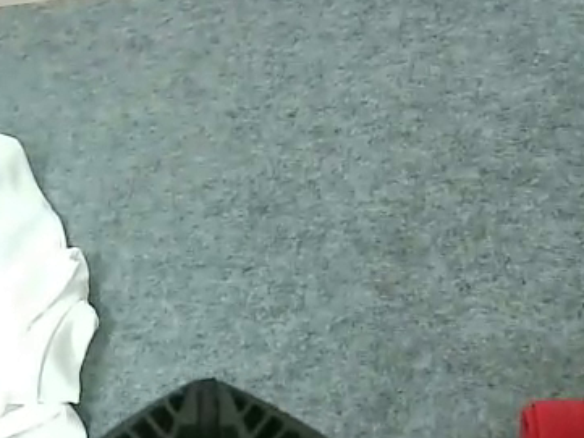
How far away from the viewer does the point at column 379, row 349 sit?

311 mm

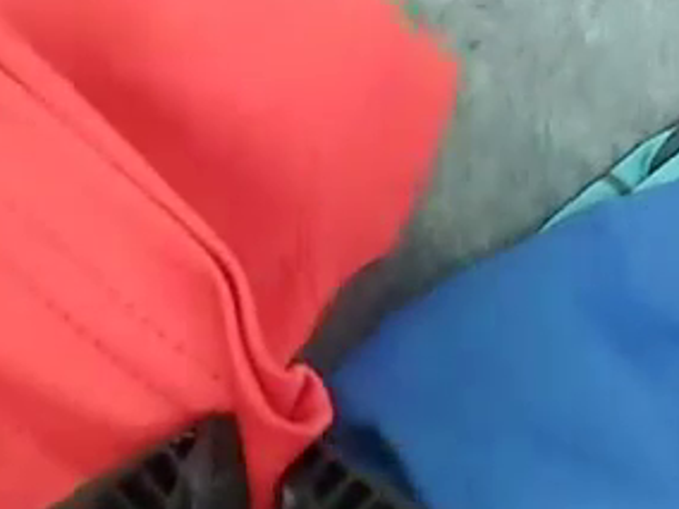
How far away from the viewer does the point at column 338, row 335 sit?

277 mm

